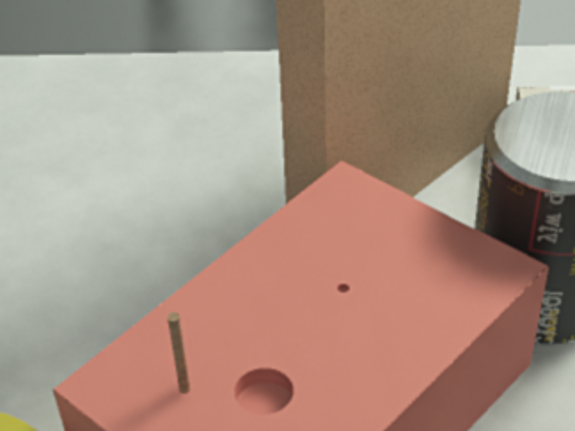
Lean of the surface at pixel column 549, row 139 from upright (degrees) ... 90
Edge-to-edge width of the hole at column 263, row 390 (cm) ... 2.5
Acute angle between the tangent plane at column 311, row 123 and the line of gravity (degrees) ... 0
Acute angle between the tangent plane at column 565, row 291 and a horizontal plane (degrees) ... 90
